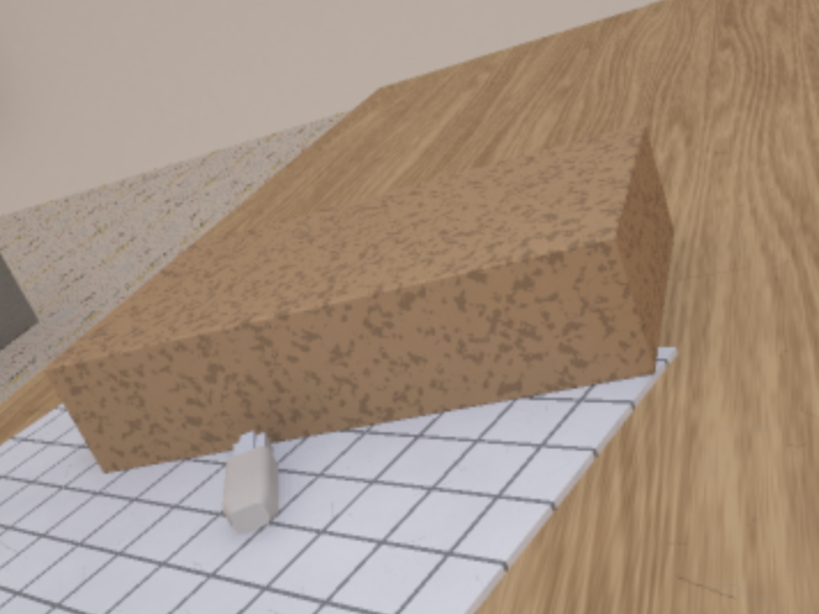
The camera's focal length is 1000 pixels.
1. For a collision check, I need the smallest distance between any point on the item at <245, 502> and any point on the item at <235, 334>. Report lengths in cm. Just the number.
0.7
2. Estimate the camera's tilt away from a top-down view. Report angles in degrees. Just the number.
70
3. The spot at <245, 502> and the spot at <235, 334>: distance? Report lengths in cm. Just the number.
6.4
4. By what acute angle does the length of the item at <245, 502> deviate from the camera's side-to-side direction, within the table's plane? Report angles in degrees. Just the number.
83
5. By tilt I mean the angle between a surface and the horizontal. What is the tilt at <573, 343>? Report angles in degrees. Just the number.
90
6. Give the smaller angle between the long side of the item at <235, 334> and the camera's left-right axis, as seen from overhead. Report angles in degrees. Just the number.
17
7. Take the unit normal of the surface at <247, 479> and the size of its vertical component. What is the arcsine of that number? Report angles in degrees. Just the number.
89
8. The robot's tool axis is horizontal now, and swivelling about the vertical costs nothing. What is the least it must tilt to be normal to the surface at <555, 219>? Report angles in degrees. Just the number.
90
